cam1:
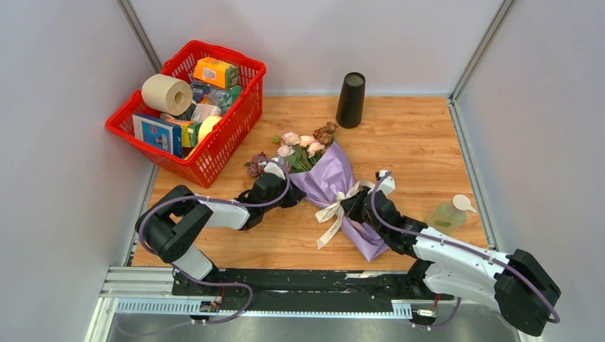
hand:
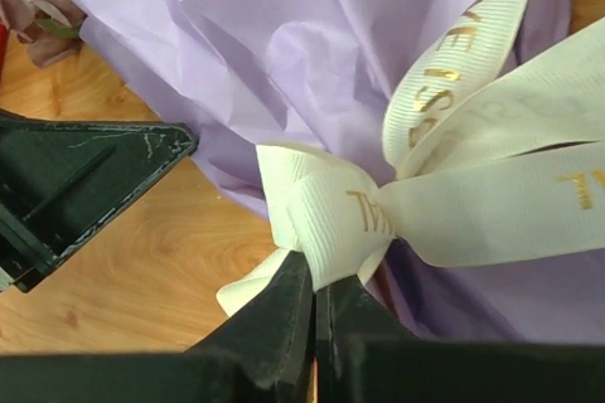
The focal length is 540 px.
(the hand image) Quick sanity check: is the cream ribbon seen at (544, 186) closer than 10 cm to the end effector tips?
yes
